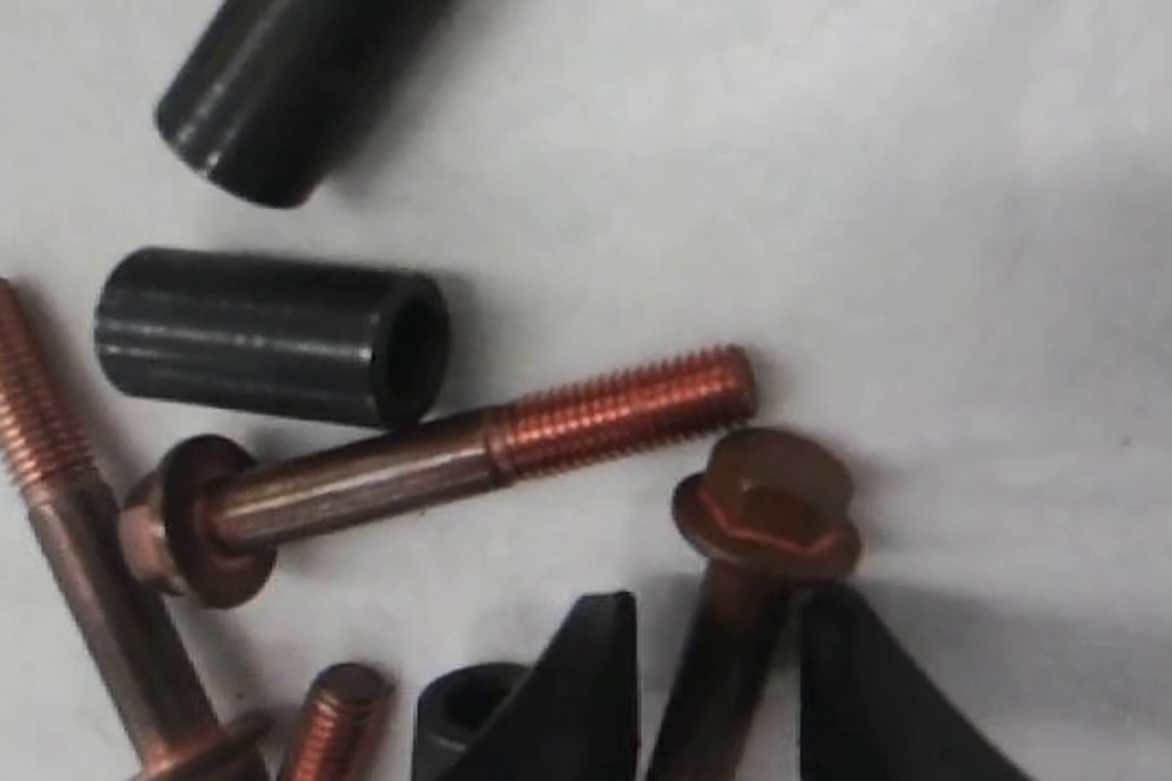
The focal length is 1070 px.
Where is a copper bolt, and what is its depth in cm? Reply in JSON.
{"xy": [205, 523], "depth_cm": 11.7}
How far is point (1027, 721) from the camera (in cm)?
12.1
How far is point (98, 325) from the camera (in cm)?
11.4
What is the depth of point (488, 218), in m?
0.12
